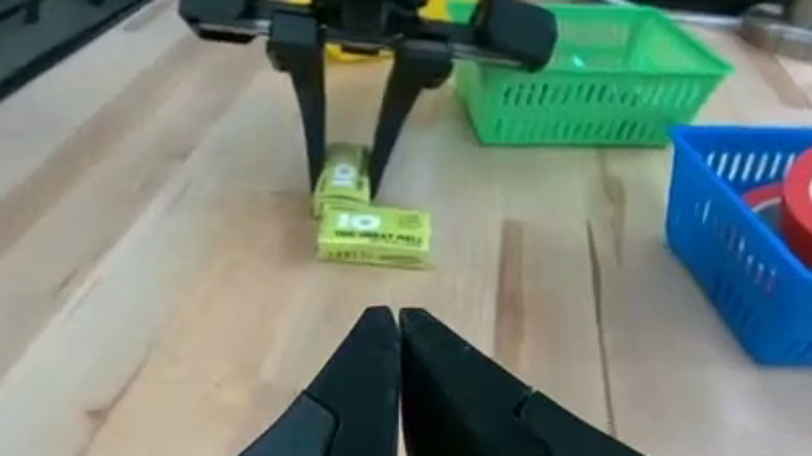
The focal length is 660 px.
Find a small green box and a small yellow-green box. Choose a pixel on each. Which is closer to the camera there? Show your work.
Small green box: at (630, 76), depth ≈ 37.4 cm
Small yellow-green box: at (371, 236), depth ≈ 30.9 cm
Depths: 30.9 < 37.4
Closer: small yellow-green box
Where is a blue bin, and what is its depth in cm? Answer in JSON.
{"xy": [810, 319], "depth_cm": 24.5}
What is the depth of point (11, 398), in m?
0.241
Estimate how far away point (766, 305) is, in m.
0.256
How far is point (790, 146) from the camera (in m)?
0.319
